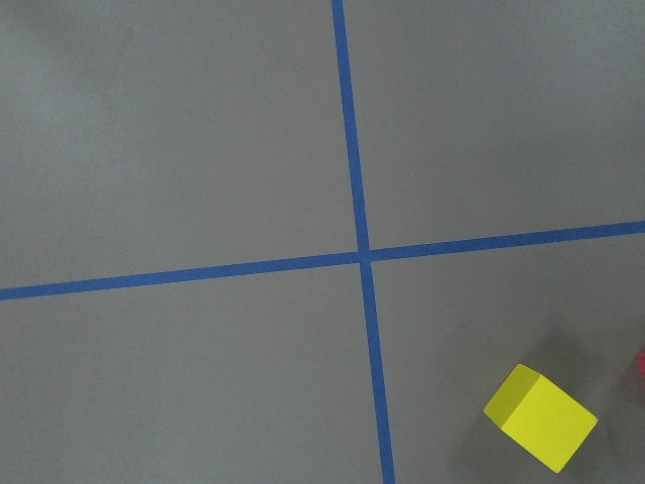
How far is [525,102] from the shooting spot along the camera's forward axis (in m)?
0.403

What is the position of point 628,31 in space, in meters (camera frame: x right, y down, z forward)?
(0.264, -0.183, 0.401)

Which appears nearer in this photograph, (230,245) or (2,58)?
(230,245)

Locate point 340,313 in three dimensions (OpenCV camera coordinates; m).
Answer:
(0.015, 0.059, 0.400)

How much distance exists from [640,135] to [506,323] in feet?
0.643

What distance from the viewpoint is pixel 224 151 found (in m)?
0.417

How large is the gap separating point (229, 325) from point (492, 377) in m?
0.226

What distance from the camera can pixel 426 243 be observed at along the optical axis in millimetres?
400

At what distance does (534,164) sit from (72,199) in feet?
1.342

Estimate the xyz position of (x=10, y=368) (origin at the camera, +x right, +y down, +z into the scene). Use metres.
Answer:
(-0.279, 0.111, 0.416)

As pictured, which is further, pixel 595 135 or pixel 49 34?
pixel 49 34

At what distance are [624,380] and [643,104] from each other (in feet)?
0.763

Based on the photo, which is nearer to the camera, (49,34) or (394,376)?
(394,376)

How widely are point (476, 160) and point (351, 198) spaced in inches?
4.40

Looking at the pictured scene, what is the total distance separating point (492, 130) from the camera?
40.3 centimetres

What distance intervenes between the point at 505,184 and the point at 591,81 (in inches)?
4.56

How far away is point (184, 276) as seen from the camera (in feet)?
1.349

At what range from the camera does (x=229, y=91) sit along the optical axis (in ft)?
1.380

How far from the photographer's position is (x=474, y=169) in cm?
40.2

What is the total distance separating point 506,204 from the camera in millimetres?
398

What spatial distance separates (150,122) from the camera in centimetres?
42.3
